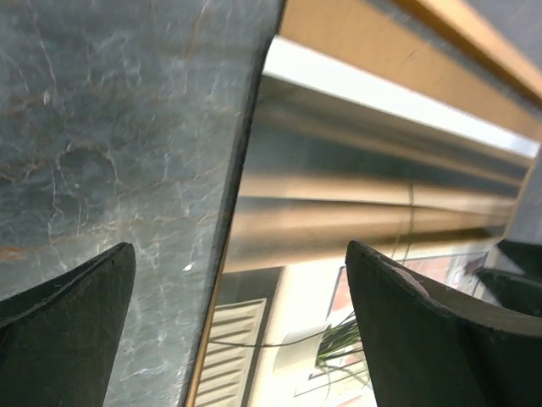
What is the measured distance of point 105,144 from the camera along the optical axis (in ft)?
0.49

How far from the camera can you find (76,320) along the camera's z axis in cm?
9.2

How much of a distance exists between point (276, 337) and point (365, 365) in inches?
5.62

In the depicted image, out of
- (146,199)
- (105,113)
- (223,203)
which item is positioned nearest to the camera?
(105,113)

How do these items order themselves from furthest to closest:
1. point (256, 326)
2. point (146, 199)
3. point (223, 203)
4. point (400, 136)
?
point (400, 136) > point (256, 326) > point (223, 203) > point (146, 199)

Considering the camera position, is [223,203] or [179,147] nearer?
[179,147]

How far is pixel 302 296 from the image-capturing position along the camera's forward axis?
261mm

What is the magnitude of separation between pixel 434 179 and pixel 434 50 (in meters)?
0.11

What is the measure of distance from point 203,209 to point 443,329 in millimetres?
135

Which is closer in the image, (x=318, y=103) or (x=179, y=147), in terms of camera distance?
(x=179, y=147)

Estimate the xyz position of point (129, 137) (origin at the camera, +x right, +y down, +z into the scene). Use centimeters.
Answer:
(-6.2, -2.9, 15.6)

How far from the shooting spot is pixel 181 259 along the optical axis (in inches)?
7.56

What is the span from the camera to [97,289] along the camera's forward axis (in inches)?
4.20

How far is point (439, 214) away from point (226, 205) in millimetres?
233

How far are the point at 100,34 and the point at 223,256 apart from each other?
0.13 meters

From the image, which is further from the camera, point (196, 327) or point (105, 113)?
point (196, 327)

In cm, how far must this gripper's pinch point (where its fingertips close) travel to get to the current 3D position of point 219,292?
7.5

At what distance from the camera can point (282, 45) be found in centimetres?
18.8

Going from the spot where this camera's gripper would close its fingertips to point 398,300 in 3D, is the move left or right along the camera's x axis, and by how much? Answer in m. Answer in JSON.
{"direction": "right", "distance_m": 0.047}

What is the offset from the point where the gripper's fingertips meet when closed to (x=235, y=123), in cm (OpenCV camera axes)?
(-0.5, -6.0, 3.8)

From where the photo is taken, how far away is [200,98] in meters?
0.17

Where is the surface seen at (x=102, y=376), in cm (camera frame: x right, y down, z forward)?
(-5.3, 5.4, 11.0)

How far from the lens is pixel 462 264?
1.368 ft

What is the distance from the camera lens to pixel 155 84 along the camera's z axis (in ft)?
0.51

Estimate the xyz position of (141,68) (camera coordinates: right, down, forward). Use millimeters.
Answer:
(-55, -57, 150)

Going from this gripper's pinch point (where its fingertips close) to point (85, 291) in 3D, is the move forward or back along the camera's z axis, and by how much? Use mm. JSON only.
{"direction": "back", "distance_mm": 50}

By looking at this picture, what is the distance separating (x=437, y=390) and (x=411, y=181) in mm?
239
